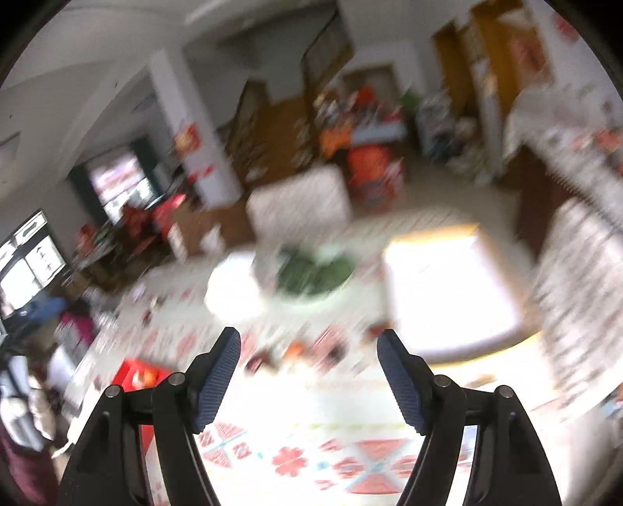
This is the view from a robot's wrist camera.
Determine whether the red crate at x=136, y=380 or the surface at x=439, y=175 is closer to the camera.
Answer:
The red crate at x=136, y=380.
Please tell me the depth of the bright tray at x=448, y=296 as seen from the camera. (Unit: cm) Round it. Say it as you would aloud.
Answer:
Thirty-eight centimetres.
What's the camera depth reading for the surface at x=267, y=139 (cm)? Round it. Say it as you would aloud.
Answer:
Three hundred forty-three centimetres.
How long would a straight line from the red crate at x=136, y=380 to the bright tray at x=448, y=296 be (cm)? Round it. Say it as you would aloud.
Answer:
Sixty-nine centimetres.
